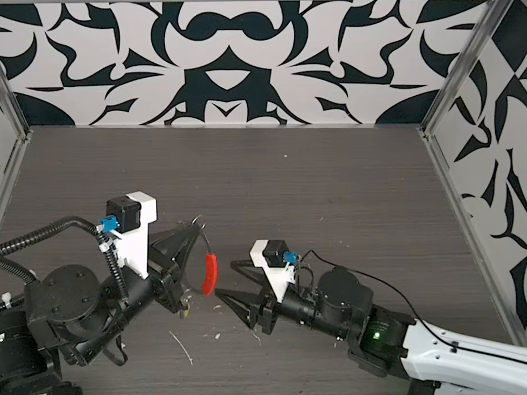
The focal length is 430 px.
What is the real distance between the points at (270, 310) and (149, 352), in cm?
34.4
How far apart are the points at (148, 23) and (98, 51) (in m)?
0.15
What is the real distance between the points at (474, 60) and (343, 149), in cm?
38.6
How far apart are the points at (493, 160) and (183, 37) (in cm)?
79.2
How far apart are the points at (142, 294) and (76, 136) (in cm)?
87.7
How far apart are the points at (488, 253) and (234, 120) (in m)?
0.72
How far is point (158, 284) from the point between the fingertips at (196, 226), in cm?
10.8
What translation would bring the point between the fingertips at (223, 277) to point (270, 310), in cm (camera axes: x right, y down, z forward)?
6.4, 2.5, -8.9
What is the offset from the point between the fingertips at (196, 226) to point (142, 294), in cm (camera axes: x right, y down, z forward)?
-5.9, 6.7, -7.7
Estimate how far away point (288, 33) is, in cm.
105.4
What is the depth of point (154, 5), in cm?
100.3
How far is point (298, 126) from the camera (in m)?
1.27
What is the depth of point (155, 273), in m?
0.47
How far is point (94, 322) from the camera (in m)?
0.41
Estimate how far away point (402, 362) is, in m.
0.56
